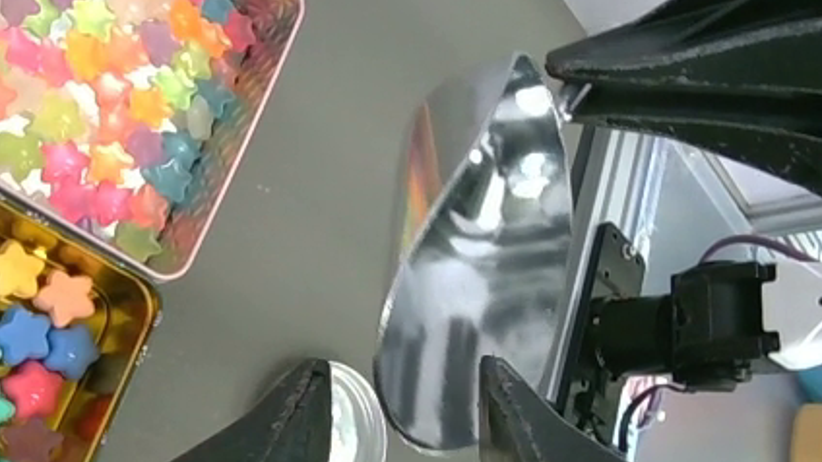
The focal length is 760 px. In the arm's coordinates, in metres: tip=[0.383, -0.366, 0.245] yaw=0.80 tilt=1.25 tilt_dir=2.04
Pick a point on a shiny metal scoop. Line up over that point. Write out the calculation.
Shiny metal scoop: at (485, 233)
Going straight down, the gripper lands at: (379, 379)
Gap right in the picture ≈ 0.023 m
Gap up in the picture ≈ 0.034 m
Picture right, in the arm's axes = (cos(yaw), sin(yaw)) = (cos(0.80), sin(0.80)) = (0.697, 0.717)
Picture up, in the arm's axes = (-sin(yaw), cos(yaw)) = (-0.717, 0.697)
Move = gap right × picture right + gap up × picture up = 0.023 × (0.697, 0.717) + 0.034 × (-0.717, 0.697) = (-0.008, 0.040) m
Goal = tip + move = (0.383, -0.366) + (-0.008, 0.040) = (0.375, -0.326) m
Distance to move = √((-0.008)² + 0.040²) = 0.041 m
Already lined up (within 0.02 m)? 0.041 ≥ 0.02, so no
